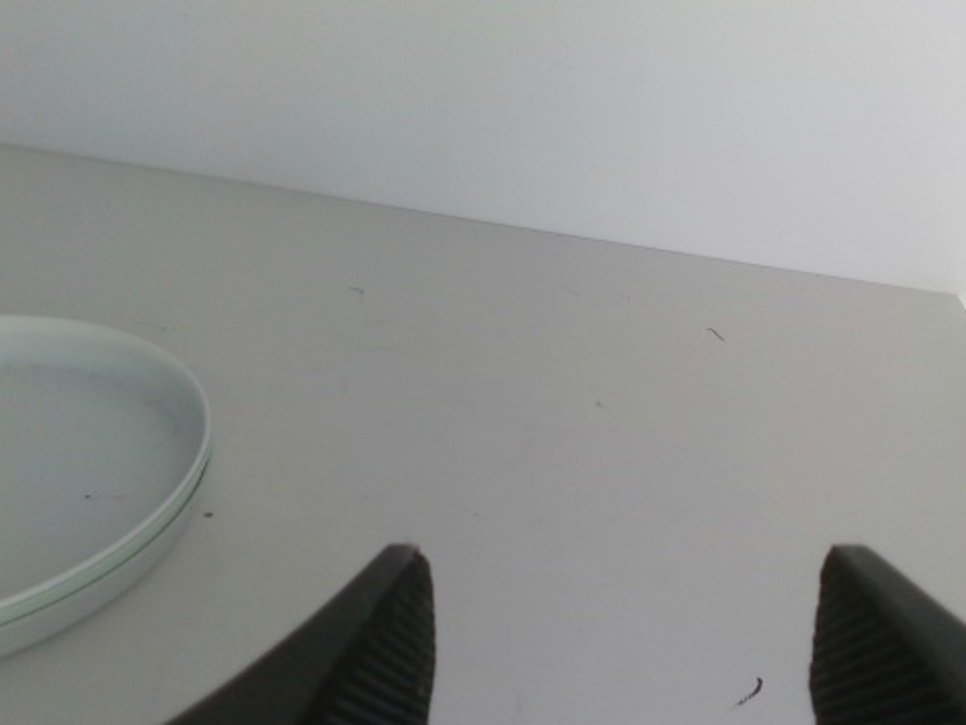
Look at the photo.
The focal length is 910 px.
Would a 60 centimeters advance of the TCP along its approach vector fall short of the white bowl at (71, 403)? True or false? false
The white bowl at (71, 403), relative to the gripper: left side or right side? left
